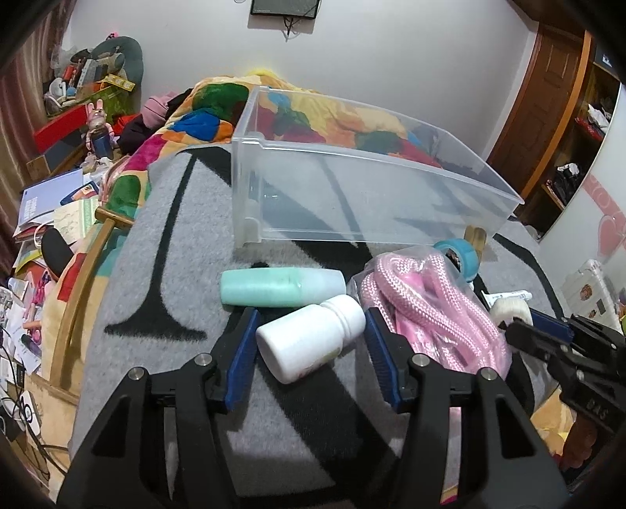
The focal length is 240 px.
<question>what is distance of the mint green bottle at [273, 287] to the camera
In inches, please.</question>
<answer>5.0 in</answer>
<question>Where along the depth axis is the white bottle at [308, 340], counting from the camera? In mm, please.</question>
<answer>96 mm</answer>
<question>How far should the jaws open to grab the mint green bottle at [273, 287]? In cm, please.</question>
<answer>2.3 cm</answer>
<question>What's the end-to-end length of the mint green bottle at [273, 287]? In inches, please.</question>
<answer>2.8 in</answer>
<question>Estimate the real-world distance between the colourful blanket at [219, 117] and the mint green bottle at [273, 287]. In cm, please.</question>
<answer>61.1 cm</answer>
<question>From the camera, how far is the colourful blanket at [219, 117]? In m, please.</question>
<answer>0.541 m</answer>
